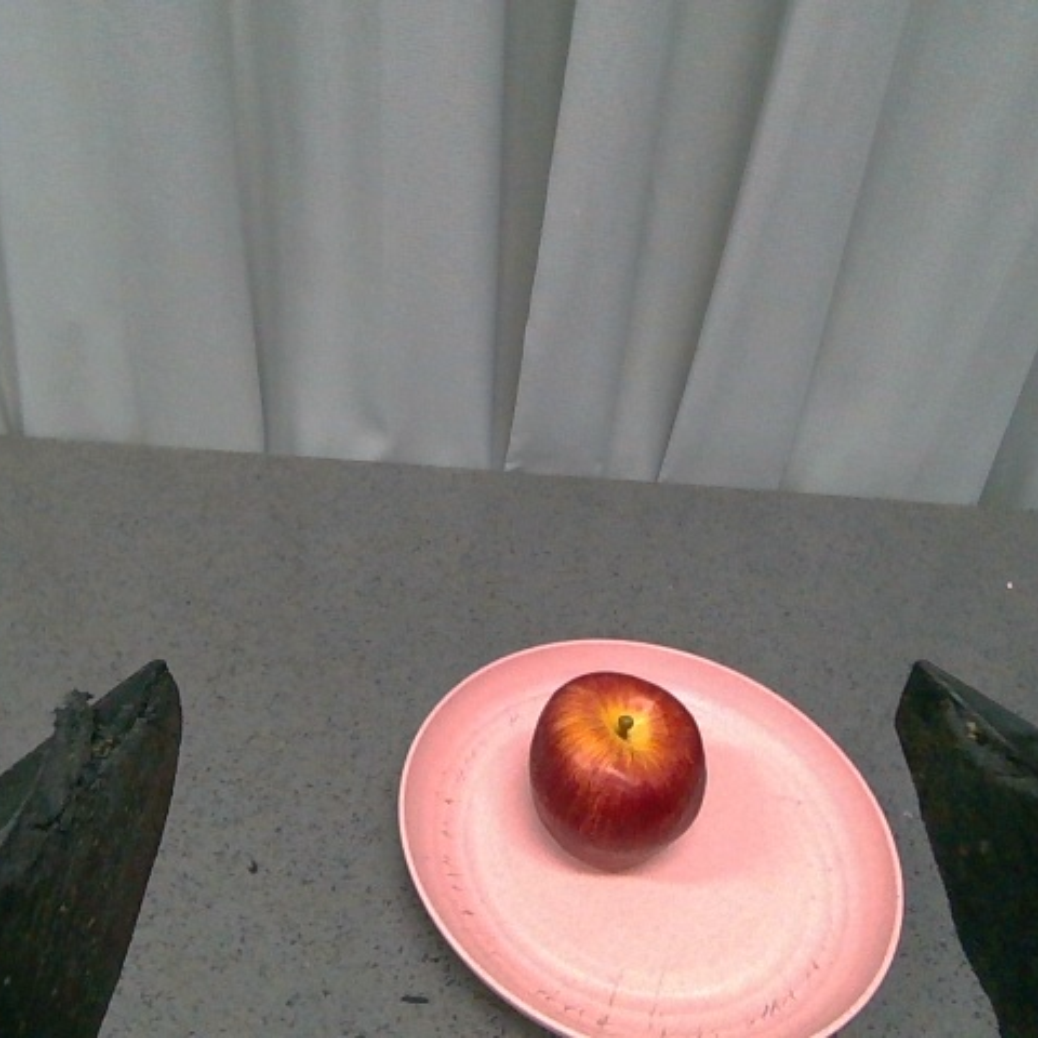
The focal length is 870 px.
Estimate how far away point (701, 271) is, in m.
0.630
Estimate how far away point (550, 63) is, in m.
0.569
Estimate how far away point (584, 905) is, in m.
0.379
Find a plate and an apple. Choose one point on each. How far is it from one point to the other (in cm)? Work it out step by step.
Plate: at (757, 928), depth ≈ 37.2 cm
Apple: at (617, 762), depth ≈ 36.2 cm
Offset across the image ≈ 9.9 cm
Depth offset = 37.2 − 36.2 = 1.0 cm
Distance = √(offset across the image² + depth offset²) = √(9.9² + 1.0²) = 10.0 cm
